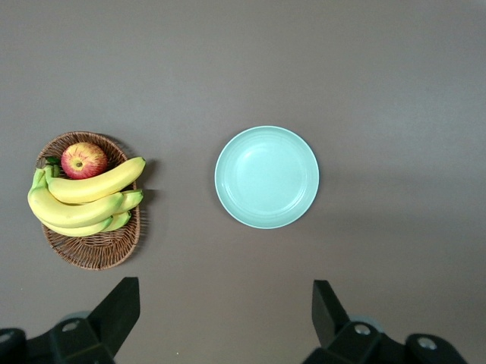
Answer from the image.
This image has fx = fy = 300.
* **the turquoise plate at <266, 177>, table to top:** 2 cm.
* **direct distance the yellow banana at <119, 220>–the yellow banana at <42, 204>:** 13 cm.
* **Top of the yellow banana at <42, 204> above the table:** 11 cm.
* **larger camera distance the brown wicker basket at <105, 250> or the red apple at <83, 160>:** The brown wicker basket.
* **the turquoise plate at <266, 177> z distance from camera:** 58 cm.
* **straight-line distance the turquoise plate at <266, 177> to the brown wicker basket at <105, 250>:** 37 cm.
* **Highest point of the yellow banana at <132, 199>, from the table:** 6 cm.
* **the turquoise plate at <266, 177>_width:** 20 cm.
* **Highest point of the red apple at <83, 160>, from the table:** 7 cm.
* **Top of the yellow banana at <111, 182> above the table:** 9 cm.
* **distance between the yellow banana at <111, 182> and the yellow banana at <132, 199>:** 5 cm.
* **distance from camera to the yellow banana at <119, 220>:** 56 cm.
